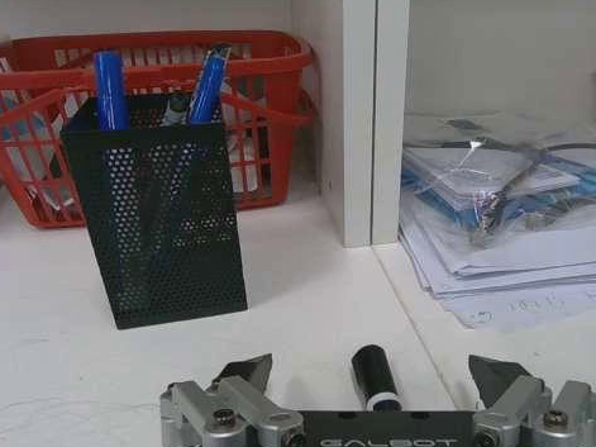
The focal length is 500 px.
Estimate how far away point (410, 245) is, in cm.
33.3
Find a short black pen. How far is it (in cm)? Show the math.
Position in the image: (375, 384)
Endpoints: (354, 386), (392, 374)
Size in pixels = sqrt((392 - 354)^2 + (386 - 374)^2) = 40 px
Actual size: about 1.8 cm
Distance from the camera = focal length * actual size / size in pixels = 500 * 1.8 / 40 = 22.5 cm
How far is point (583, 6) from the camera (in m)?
0.538
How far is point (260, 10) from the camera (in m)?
0.472
